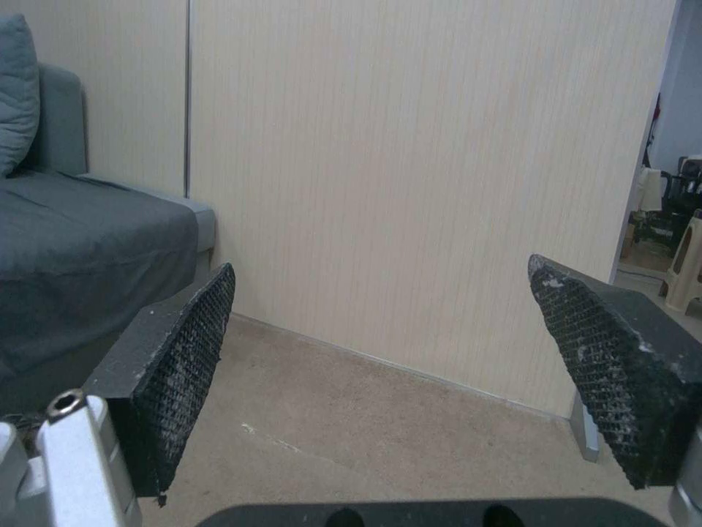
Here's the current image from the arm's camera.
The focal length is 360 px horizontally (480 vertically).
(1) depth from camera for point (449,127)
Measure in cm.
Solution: Roughly 88 centimeters from the viewpoint.
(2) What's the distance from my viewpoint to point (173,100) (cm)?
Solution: Depth: 110 centimeters.
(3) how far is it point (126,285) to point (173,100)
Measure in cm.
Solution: It's about 50 centimeters.
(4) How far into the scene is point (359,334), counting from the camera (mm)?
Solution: 1059 millimeters.
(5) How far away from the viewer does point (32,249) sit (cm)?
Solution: I'd estimate 64 centimeters.
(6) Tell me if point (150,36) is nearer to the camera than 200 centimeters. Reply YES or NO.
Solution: YES
